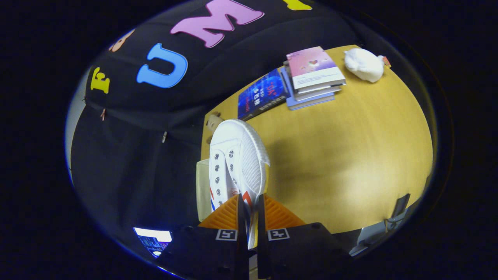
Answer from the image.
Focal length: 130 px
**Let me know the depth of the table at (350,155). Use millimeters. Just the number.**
274

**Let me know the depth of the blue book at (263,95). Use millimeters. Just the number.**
471

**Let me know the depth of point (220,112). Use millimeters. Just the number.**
790

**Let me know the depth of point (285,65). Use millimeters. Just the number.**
425

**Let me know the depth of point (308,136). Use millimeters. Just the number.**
376

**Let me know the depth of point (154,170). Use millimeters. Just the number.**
800

